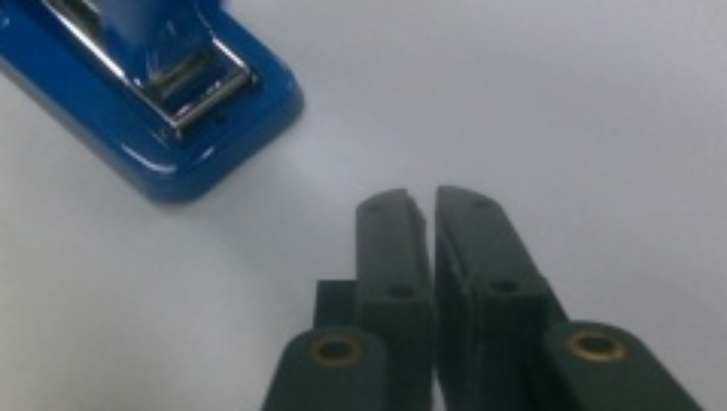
The spot at (50, 144) sits deeper in the scene than the spot at (546, 400), by 4.0 inches.
The z-distance from the camera to the spot at (403, 351) is 3.0 inches.
The spot at (546, 400) lies at a distance from the spot at (348, 56) of about 5.3 inches.
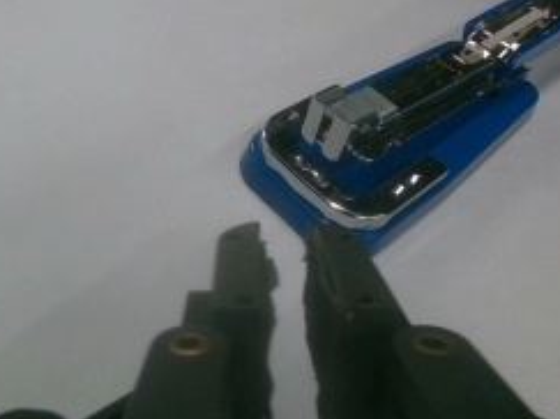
The spot at (540, 90) sits deeper in the scene than the spot at (353, 113), by 3.7 inches.
The z-distance from the camera to the spot at (139, 295) is 5.6 inches.
The spot at (139, 295) lies at a distance from the spot at (439, 339) of about 3.7 inches.
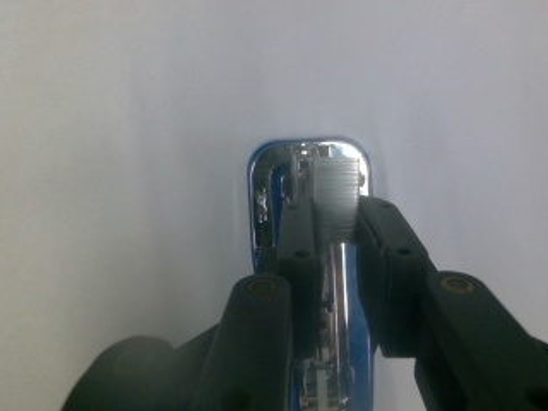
The spot at (166, 144) sits deeper in the scene than the spot at (518, 327), by 5.1 inches.
The z-distance from the camera to the spot at (16, 197) is 7.5 inches.
The spot at (542, 175) lies at a distance from the spot at (67, 369) of about 9.8 inches.
